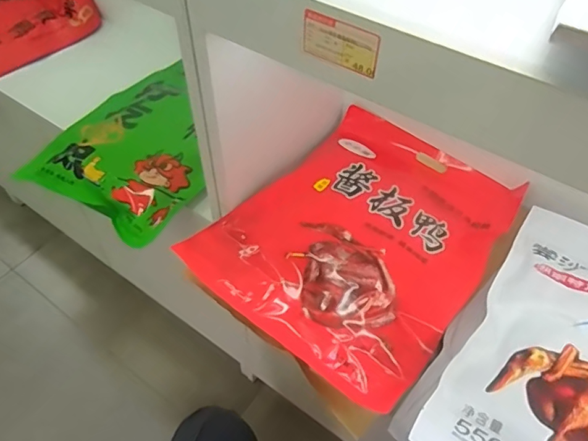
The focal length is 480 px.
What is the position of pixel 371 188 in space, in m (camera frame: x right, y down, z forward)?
(0.117, -0.048, 0.729)

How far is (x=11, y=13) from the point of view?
3.585ft

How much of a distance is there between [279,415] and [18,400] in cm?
61.7

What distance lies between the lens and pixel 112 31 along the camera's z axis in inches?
45.96

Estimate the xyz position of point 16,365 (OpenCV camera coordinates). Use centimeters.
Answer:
(-68.1, 35.6, 118.7)

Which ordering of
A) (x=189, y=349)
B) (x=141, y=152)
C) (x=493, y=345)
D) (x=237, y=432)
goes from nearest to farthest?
(x=493, y=345), (x=237, y=432), (x=141, y=152), (x=189, y=349)

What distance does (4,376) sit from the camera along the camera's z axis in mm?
1163

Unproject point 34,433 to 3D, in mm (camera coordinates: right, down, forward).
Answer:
(-582, 479, 1083)

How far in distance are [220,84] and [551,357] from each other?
0.489m

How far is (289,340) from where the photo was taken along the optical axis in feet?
1.889

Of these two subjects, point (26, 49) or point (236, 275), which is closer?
point (236, 275)

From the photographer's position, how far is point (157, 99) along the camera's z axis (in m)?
0.891

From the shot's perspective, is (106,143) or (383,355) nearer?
(383,355)

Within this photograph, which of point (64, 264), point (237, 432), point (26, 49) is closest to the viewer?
point (237, 432)

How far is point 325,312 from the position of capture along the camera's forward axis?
23.05 inches

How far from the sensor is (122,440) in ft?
3.374

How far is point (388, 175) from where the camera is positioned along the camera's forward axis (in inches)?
30.05

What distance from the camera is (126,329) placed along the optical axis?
1.302m

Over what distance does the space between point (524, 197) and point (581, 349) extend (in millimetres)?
239

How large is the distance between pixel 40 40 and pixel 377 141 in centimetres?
76.6

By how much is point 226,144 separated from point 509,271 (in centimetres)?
41.0

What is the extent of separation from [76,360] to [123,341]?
0.138 m

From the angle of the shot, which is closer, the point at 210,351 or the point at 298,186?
the point at 298,186
